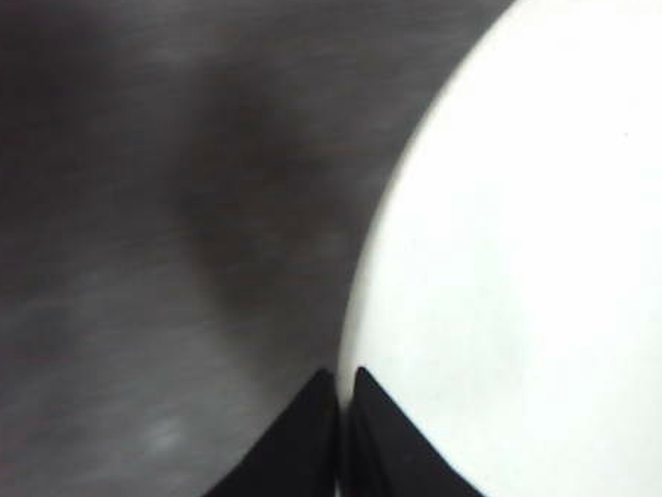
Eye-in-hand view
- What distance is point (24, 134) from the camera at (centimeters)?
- 22.8 centimeters
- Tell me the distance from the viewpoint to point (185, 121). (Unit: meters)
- 0.250 meters
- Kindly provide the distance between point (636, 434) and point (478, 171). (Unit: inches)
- 3.2 inches
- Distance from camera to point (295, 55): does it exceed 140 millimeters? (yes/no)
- Yes
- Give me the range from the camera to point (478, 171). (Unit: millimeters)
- 136 millimeters
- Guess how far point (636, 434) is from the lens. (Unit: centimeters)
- 16.6 centimeters
